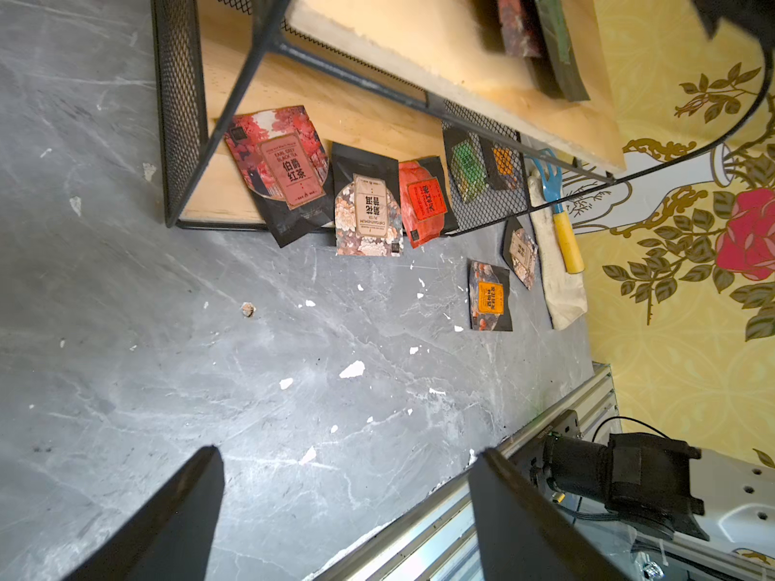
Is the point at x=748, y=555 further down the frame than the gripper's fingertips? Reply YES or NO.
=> YES.
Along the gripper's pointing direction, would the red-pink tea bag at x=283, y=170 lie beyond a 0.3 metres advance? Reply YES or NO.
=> NO.
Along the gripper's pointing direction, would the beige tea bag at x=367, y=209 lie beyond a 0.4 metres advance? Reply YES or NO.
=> NO.
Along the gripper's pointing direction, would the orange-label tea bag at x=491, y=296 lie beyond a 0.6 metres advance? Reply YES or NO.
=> NO.
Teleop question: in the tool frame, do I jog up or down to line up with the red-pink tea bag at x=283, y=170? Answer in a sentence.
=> In gripper coordinates, the vertical direction toward the red-pink tea bag at x=283, y=170 is up.
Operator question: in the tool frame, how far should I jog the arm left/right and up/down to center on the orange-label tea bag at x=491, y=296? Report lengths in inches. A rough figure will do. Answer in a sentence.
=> The alignment correction needed for the orange-label tea bag at x=491, y=296 in the gripper's own frame is 8 inches right and 5 inches down.
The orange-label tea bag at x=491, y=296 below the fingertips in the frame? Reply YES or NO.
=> NO.
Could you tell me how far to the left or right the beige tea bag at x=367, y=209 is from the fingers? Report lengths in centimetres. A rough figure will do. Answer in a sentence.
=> In the left-right direction, the beige tea bag at x=367, y=209 is displaced from the claw by 2 centimetres right.
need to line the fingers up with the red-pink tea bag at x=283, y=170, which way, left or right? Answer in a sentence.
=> Relative to the end effector, the red-pink tea bag at x=283, y=170 falls on the left.
